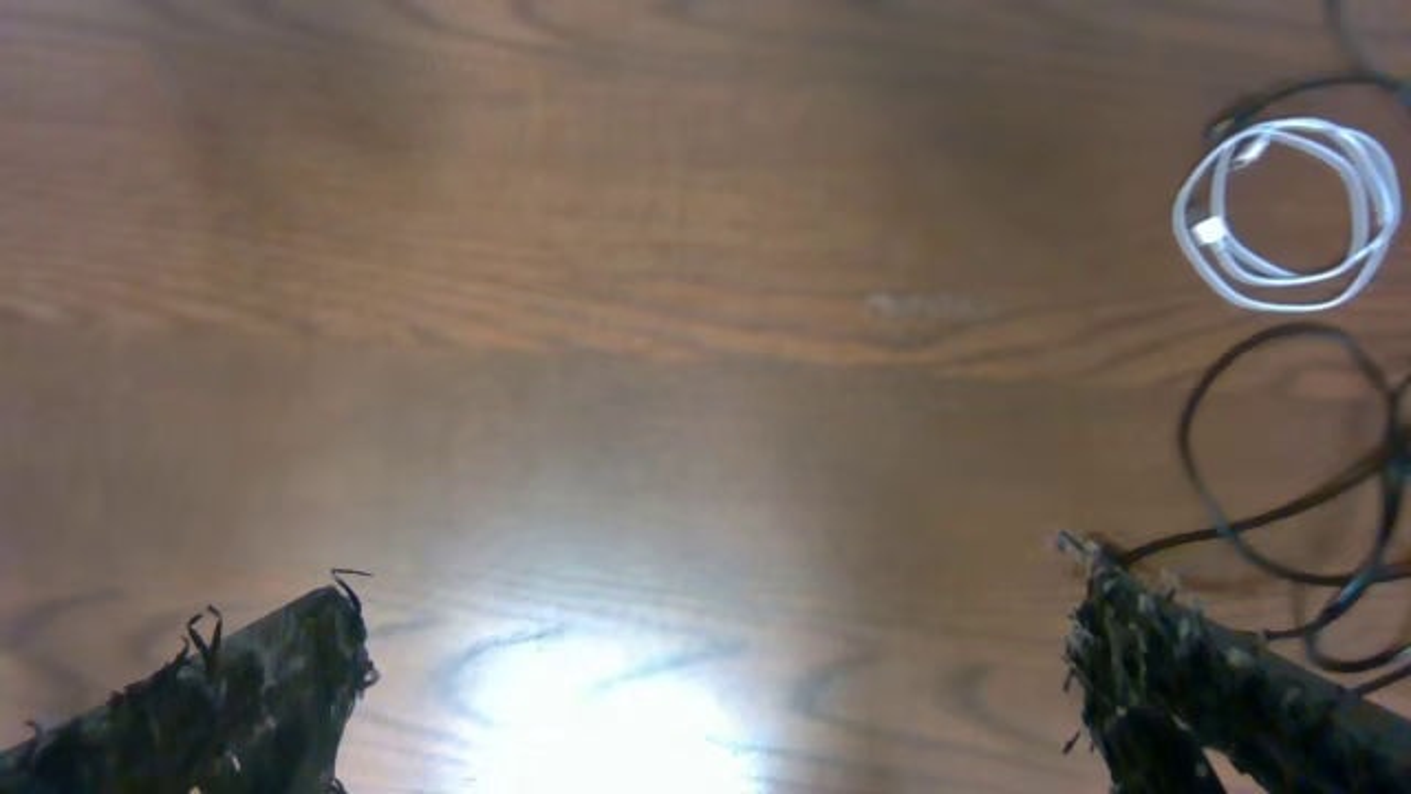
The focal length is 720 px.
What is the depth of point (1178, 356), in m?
0.455
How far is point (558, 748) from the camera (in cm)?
45.8
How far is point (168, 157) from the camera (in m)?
0.505
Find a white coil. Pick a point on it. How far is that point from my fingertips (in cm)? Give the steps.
Where the fingertips would meet: pixel (697, 656), depth: about 9.5 cm
White coil: pixel (1231, 267), depth: about 45.6 cm
Ahead = object depth - fingertip depth = 45.6 - 9.5 = 36.1 cm
Right of the fingertips: about 34.3 cm
Down from the fingertips: about -11.6 cm
Straight-line distance = sqrt(ahead^2 + right^2 + down^2) = sqrt(36.1^2 + 34.3^2 + (-11.6)^2) = 51.1 cm
